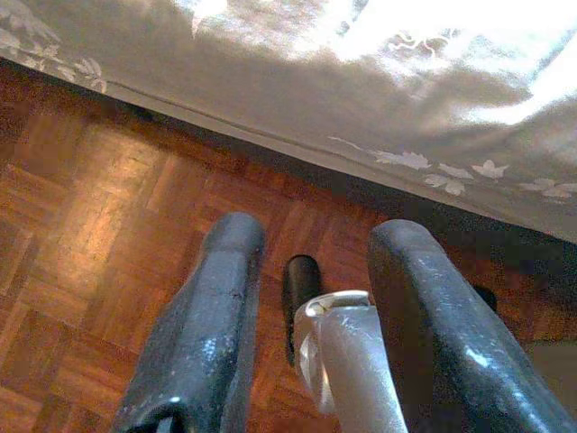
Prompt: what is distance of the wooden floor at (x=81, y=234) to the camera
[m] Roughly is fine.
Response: ~0.68 m

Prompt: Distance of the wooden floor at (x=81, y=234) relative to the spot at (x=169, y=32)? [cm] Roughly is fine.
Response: ~52 cm

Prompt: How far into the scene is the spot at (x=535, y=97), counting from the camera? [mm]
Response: ~240 mm

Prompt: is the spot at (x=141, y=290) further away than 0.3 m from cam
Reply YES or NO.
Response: YES

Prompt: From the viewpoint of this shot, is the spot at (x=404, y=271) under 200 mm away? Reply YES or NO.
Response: YES

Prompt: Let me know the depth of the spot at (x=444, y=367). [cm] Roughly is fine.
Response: ~6 cm

